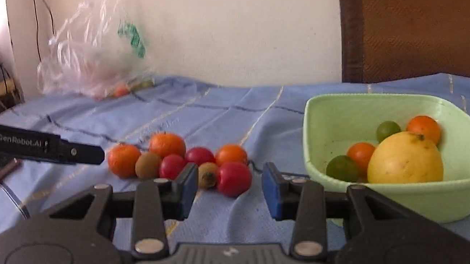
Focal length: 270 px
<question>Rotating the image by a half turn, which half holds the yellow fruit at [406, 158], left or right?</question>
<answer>left</answer>
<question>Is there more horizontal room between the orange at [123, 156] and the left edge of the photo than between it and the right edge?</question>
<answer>no</answer>
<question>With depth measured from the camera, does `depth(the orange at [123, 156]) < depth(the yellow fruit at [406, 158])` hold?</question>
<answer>no</answer>
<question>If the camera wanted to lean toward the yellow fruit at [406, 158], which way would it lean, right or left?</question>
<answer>right</answer>
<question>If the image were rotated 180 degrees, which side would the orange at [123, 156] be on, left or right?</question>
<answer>right</answer>
